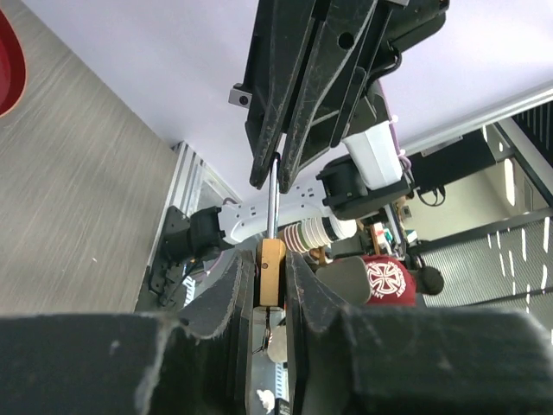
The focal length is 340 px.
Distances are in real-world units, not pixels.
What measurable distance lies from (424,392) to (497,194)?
5.26 m

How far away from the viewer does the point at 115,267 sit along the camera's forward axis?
1.830 feet

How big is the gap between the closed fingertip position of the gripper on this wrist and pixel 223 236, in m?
0.46

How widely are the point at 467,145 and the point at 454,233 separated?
4.06 metres

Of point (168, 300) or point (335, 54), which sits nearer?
point (335, 54)

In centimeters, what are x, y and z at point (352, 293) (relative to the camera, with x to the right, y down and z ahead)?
(50.5, 56.3, 226.7)

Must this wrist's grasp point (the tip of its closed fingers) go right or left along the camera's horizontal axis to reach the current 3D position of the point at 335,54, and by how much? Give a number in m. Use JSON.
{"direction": "right", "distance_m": 0.029}

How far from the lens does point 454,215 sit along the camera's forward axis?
4.55 metres

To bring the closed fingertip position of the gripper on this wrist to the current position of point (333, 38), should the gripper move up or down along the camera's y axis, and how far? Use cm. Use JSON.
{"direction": "up", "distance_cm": 9.4}

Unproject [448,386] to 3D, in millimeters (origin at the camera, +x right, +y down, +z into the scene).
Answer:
(15, 16, 30)

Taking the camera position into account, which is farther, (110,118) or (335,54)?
(110,118)

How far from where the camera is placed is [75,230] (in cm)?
51.7

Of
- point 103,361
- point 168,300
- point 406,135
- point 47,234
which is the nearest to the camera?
point 103,361

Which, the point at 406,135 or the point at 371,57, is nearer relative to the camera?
the point at 371,57

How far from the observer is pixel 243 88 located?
0.21 m

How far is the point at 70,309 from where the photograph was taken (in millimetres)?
468

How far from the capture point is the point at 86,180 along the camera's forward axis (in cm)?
56.6

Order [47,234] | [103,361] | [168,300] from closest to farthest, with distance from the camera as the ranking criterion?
[103,361] → [47,234] → [168,300]

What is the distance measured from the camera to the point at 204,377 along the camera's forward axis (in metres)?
0.04

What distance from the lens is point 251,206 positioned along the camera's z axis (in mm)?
588

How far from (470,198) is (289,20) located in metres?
5.09

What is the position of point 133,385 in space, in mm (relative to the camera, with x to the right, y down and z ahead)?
(-13, 15, 30)

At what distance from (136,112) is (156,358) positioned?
85.6 centimetres

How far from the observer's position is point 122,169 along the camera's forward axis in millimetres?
649

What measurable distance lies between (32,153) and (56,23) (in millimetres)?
300

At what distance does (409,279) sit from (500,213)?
9.067ft

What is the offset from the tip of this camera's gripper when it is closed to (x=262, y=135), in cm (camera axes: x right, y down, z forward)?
(-0.3, -5.1, 0.0)
